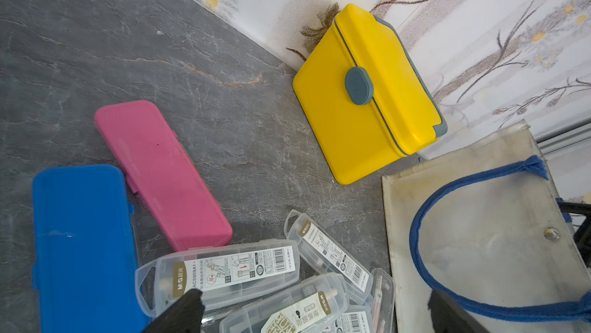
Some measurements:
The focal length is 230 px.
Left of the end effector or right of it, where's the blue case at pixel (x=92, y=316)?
Left
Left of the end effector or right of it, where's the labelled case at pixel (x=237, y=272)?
Left
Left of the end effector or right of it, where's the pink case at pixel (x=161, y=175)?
Left
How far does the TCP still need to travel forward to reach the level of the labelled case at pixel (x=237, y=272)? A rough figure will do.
7 cm
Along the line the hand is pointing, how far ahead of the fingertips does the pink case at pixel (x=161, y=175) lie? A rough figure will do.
12 cm
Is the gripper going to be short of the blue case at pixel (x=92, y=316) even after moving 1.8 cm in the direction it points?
Yep
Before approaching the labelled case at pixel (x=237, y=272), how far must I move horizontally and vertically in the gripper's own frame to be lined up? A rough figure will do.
7 cm to the left / 7 cm down
